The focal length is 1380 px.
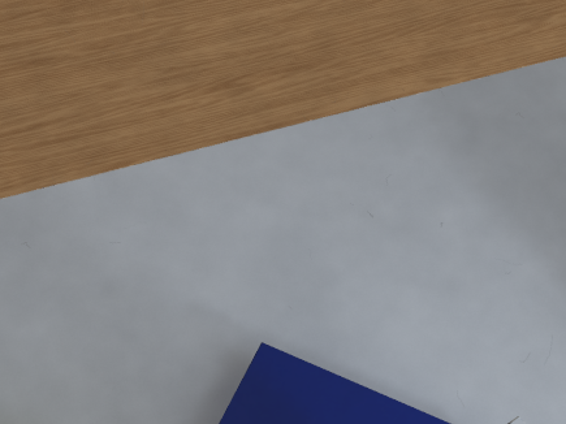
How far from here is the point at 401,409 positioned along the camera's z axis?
70.7 centimetres

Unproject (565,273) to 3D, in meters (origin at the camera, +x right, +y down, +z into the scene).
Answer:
(0.163, 0.036, 0.797)

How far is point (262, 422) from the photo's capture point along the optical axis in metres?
0.695

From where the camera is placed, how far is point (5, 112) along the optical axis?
1.990 meters

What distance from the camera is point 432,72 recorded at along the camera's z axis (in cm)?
211.7

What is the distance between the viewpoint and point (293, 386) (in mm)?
708

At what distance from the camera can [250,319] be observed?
29.86 inches

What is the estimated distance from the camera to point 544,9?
87.36 inches

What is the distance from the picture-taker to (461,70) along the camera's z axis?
2.124 metres

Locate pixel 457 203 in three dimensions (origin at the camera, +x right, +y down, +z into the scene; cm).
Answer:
(10.4, -0.5, 81.9)

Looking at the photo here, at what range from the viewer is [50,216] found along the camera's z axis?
2.576ft
